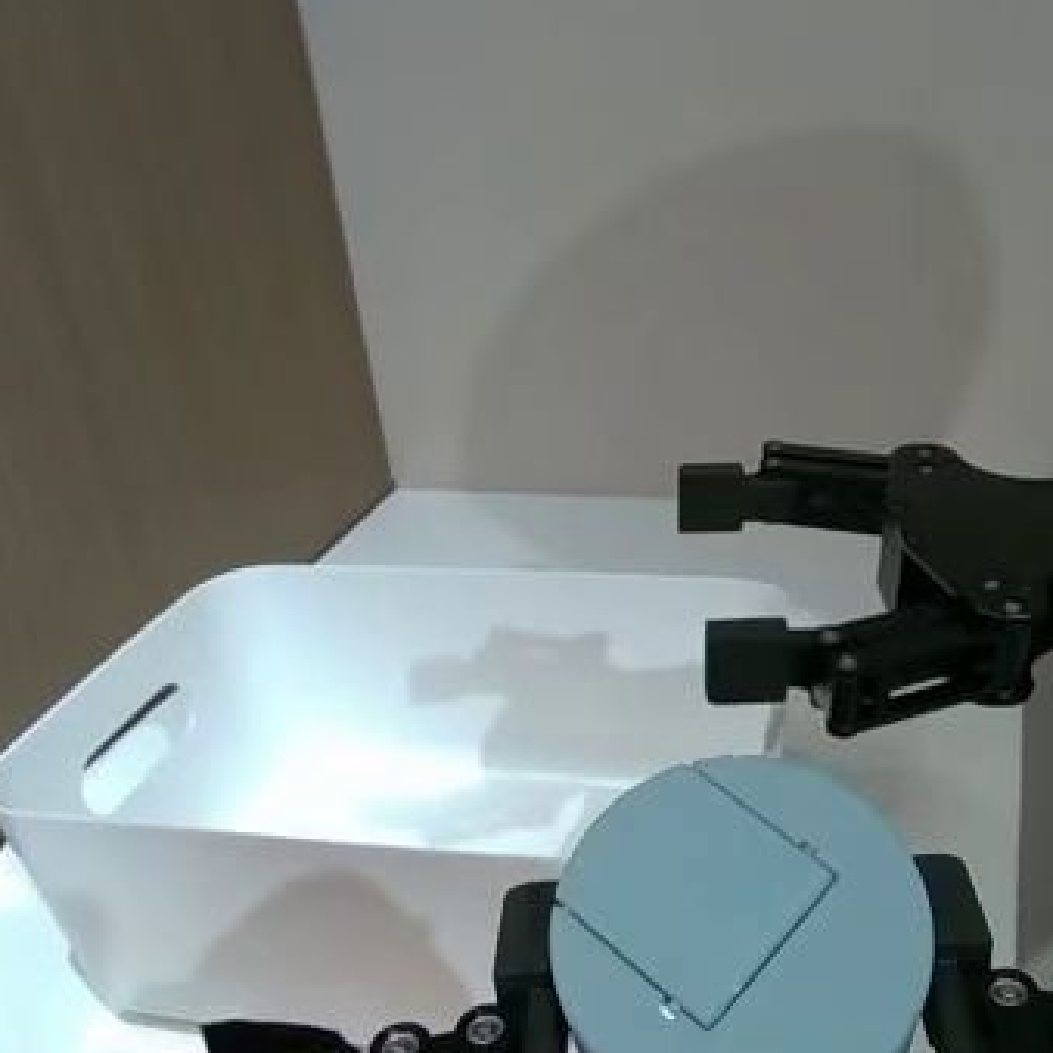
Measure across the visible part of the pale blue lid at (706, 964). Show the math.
True span ≈ 5.0 cm
Edges: (554, 964), (930, 964)
Apparent span = 930 - 554 = 376 px
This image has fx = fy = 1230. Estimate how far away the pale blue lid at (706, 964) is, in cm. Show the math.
Depth = focal length · true span / apparent span = 1230 · 5.0 / 376 = 16.4 cm
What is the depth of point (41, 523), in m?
0.631
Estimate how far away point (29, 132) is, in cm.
60.9
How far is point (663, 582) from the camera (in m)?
0.578
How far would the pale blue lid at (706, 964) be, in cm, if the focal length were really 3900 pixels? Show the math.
Depth = focal length · true span / apparent span = 3900 · 5.0 / 376 = 51.9 cm
